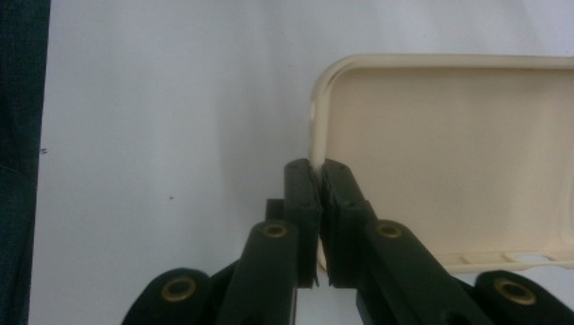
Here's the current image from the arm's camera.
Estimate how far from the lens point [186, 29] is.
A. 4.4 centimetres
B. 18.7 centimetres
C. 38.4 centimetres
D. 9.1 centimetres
B
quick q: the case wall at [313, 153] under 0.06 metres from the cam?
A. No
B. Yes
A
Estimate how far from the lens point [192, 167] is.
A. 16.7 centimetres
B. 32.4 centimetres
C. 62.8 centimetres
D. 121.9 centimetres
A
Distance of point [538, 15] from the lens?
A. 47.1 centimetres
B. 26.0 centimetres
B
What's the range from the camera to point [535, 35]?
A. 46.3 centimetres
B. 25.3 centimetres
B
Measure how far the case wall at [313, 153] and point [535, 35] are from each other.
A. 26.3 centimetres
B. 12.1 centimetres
A
